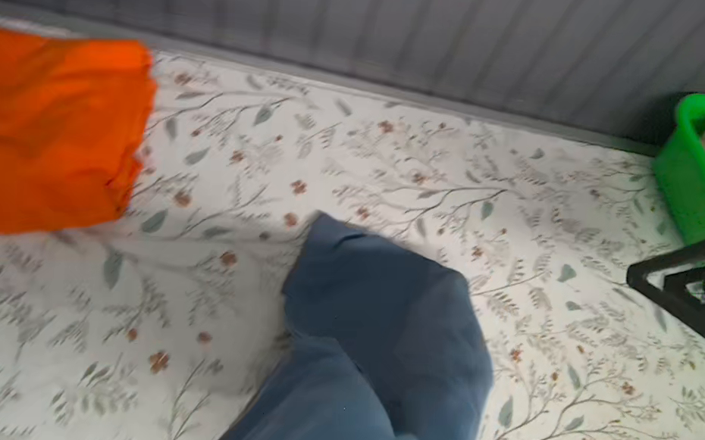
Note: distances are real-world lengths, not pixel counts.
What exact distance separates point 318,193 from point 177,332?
19.5cm

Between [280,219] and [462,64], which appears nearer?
[280,219]

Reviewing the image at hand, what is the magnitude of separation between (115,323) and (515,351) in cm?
38.2

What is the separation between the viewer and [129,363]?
0.427 meters

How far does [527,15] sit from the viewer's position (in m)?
0.601

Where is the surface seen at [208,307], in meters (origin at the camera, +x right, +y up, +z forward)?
(-0.127, -0.074, 0.465)

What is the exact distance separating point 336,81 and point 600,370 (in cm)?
44.6

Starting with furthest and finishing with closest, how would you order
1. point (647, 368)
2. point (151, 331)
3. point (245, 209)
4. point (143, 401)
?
point (647, 368), point (245, 209), point (151, 331), point (143, 401)

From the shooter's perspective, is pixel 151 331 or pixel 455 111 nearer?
pixel 151 331

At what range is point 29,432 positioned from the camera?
0.387m

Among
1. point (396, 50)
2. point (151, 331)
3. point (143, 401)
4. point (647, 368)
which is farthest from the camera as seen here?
point (396, 50)

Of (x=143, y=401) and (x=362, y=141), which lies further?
(x=362, y=141)

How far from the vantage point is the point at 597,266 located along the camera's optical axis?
0.614 metres

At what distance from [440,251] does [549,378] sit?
0.167 metres

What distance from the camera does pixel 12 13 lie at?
58.4 cm

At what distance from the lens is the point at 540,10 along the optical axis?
1.953ft

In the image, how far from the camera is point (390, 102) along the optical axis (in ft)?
2.134

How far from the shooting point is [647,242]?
65.7 cm

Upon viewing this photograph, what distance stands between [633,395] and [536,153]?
30.5 cm

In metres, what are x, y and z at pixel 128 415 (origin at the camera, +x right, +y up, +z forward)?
(-0.173, -0.143, 0.408)

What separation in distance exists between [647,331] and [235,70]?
1.850 ft

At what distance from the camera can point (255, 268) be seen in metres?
0.496

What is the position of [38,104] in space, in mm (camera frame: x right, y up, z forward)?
(-285, 98, 484)
